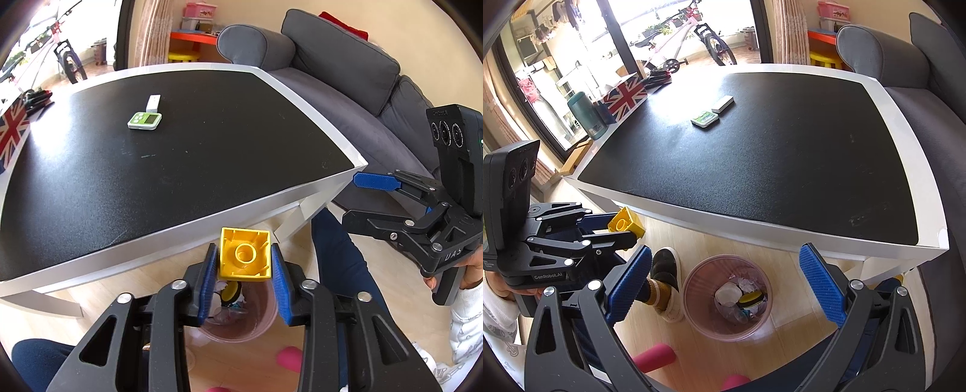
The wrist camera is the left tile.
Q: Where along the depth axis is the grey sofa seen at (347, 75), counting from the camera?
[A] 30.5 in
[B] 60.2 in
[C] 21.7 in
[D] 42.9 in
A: A
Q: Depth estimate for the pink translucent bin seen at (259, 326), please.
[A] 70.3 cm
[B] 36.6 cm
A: B
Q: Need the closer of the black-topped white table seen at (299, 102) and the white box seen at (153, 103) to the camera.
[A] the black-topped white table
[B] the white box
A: B
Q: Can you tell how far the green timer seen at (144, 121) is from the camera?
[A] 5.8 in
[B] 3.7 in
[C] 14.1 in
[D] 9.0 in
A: D
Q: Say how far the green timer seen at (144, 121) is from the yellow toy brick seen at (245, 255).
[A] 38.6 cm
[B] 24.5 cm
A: B
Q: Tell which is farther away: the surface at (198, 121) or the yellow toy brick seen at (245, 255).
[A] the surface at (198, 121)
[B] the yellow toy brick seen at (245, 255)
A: A
